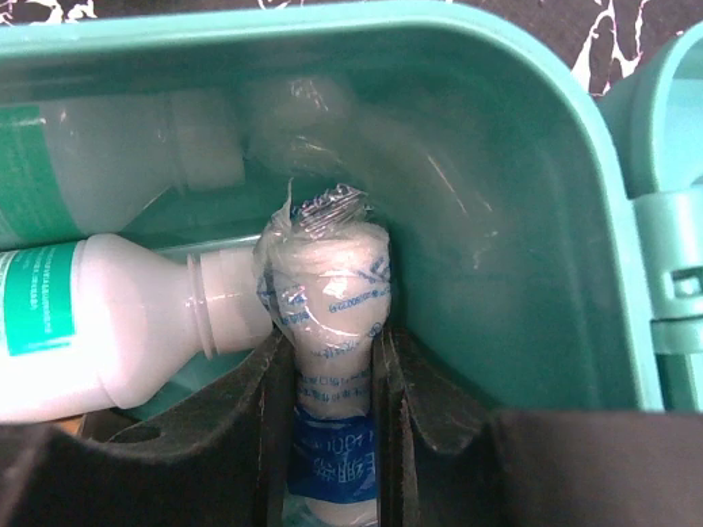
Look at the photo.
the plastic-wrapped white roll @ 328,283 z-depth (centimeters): 12.4
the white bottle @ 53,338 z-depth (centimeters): 11.7
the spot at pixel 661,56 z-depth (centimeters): 7.4
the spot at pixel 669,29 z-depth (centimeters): 21.6
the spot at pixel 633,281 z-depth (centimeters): 6.1
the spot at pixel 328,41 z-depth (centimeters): 6.1
